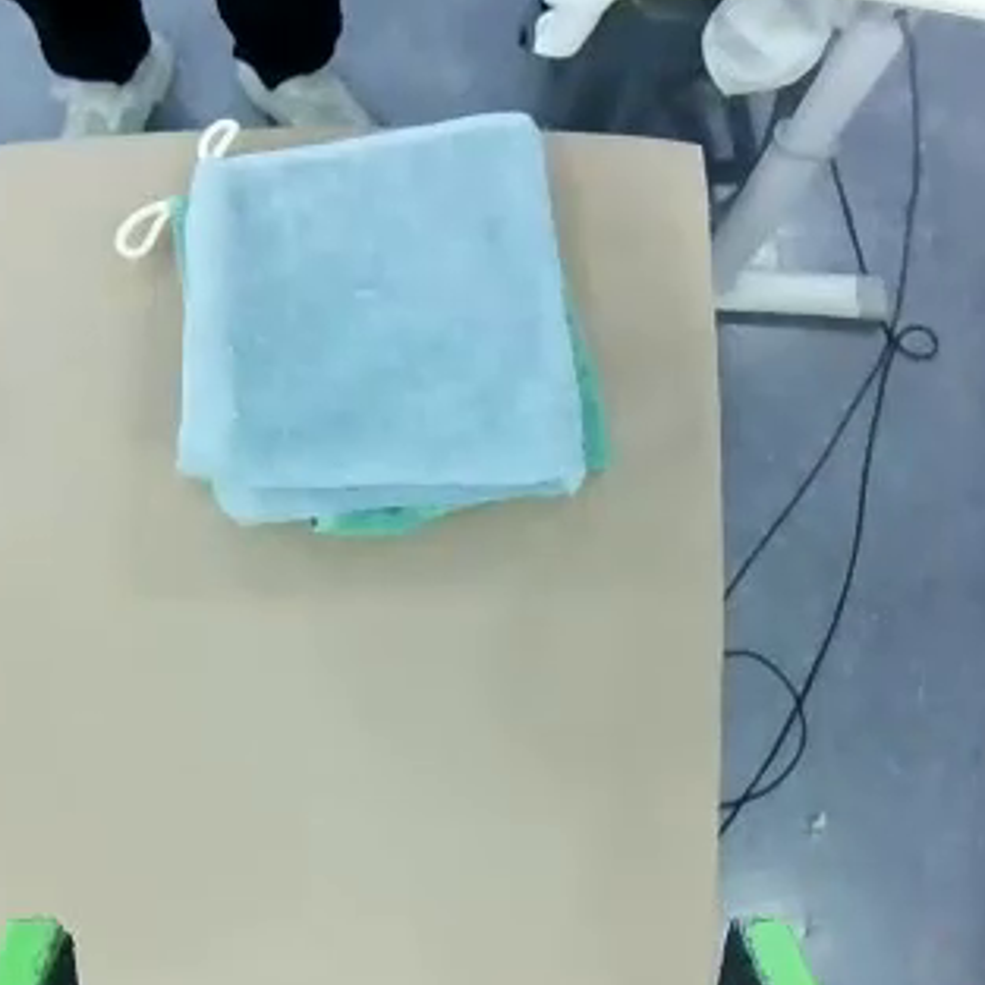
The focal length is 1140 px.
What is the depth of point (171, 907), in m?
0.540
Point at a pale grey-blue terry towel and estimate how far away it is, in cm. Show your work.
Location: (376, 322)
Edges: (187, 347), (562, 299)
Size in the image = √((562 − 187)² + (347 − 299)²) = 378 px
Real size ≈ 17.7 cm
Depth = focal length × real size ÷ size in the image = 1140 × 17.7 ÷ 378 = 53.4 cm
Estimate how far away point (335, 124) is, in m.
1.350
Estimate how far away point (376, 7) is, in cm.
147.6
